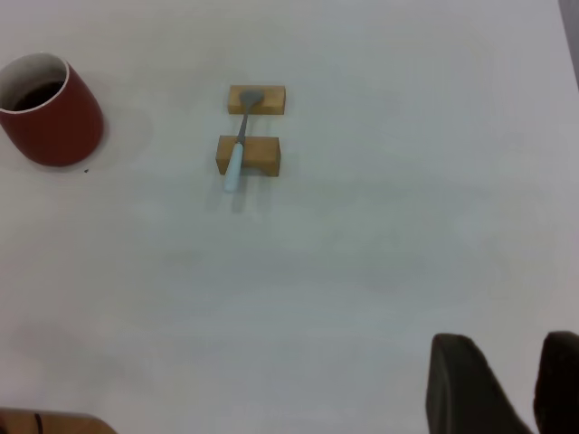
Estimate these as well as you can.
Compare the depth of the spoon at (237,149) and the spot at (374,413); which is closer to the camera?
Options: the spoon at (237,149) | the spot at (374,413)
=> the spot at (374,413)
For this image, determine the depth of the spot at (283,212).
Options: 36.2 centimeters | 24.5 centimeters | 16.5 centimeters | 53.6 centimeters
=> 53.6 centimeters
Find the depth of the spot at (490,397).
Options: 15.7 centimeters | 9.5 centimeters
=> 9.5 centimeters
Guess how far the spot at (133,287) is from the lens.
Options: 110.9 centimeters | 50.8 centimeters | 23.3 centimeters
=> 50.8 centimeters
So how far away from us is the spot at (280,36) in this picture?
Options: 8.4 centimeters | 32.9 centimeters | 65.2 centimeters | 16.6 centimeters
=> 65.2 centimeters
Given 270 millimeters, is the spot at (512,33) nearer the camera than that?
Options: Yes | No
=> No
